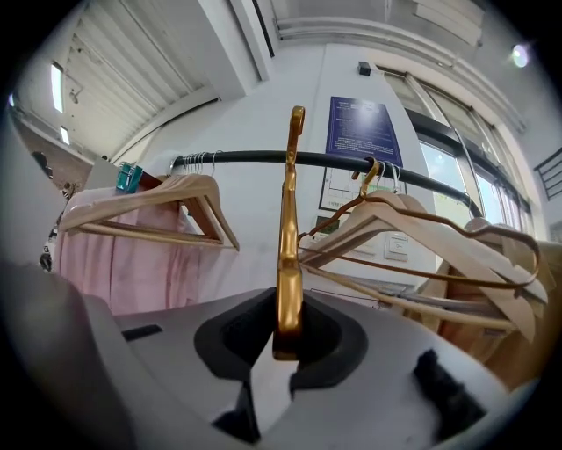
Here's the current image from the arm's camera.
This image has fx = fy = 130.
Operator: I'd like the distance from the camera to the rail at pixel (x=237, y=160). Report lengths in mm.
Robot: It's 264 mm away.
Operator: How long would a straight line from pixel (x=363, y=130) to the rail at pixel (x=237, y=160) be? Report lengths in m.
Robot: Around 0.527 m, point to point.
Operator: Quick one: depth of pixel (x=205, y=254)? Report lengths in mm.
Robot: Estimated at 493 mm.
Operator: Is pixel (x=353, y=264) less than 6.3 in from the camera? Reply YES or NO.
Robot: NO.
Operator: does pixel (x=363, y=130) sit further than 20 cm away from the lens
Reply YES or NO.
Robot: YES.
